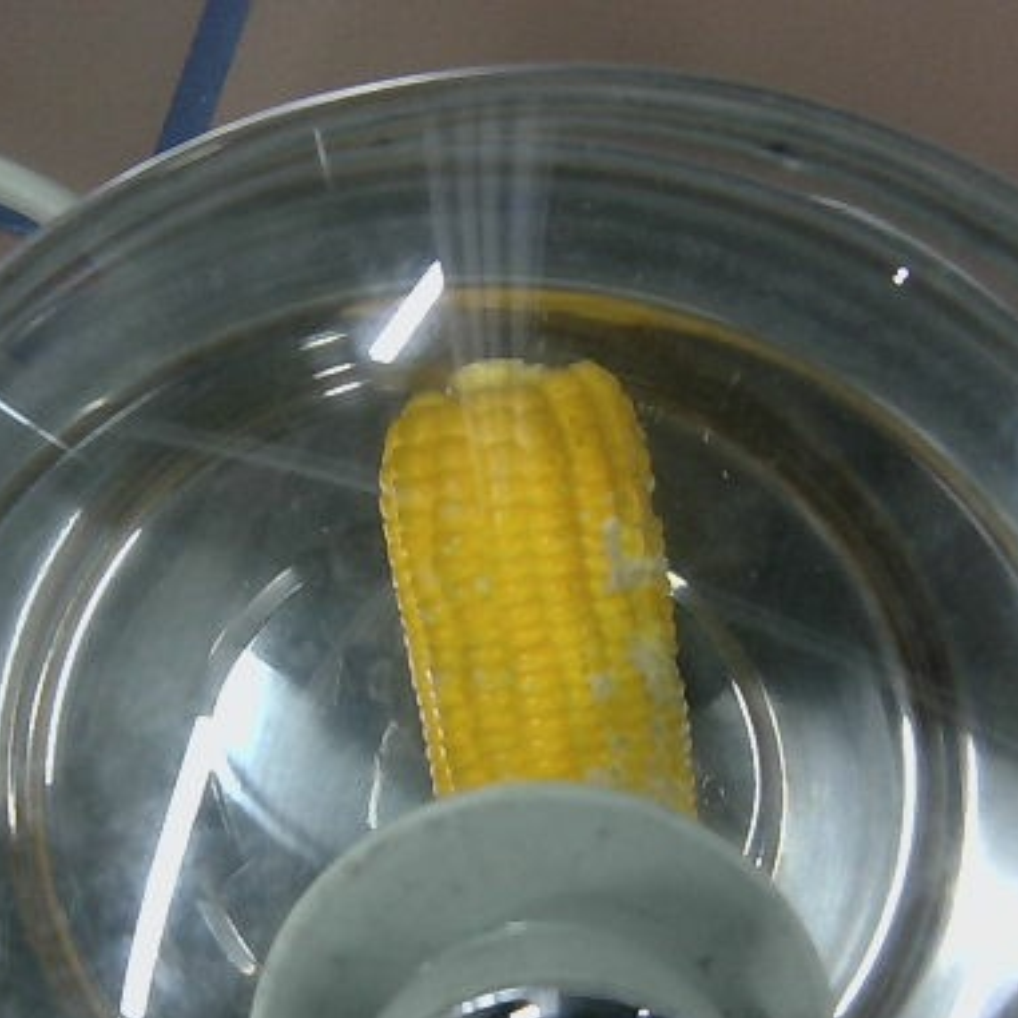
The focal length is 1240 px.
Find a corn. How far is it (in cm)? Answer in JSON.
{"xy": [527, 554], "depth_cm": 21.7}
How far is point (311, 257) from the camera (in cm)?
18.8
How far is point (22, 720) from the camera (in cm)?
23.1
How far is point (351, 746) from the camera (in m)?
0.275
